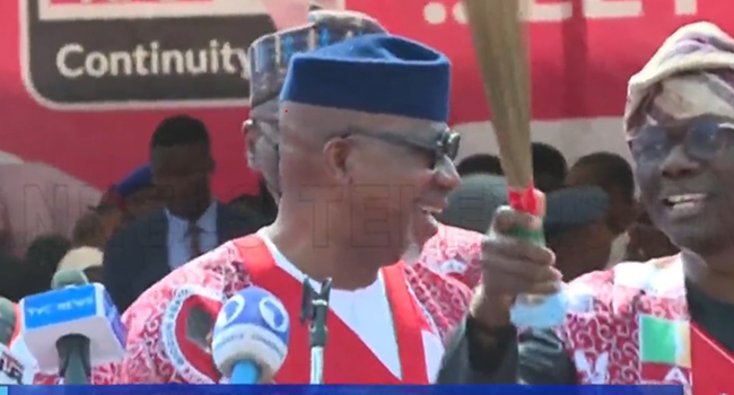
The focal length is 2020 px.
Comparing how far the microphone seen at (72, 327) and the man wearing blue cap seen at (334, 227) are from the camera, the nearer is the microphone.
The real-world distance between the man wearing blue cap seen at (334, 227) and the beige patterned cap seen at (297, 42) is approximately 25.1 cm.
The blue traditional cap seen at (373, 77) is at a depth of 243.6 cm.
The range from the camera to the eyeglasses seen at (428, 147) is 242.5 cm.
